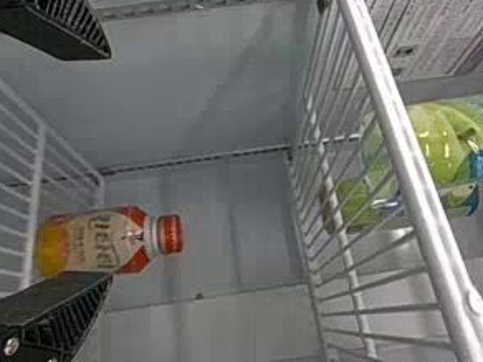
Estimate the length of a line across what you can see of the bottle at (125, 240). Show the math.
Physical size ≈ 12.8 cm
Endpoints: (36, 242), (180, 239)
Size in the image = √((180 - 36)² + (242 - 239)²) = 144 px
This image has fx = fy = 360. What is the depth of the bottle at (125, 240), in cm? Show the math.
Distance = focal length × physical size / size in the image = 360 × 12.8 / 144 = 32.0 cm
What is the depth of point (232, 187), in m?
0.536
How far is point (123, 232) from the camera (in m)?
0.321
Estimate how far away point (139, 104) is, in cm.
38.2
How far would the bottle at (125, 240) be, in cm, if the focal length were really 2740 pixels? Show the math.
Distance = focal length × physical size / size in the image = 2740 × 12.8 / 144 = 243.6 cm
